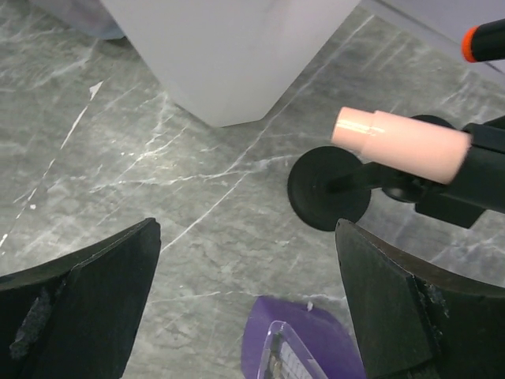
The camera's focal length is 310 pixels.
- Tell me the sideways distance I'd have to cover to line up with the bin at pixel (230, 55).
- left 13 mm
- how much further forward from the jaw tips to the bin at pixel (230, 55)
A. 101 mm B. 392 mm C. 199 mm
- A
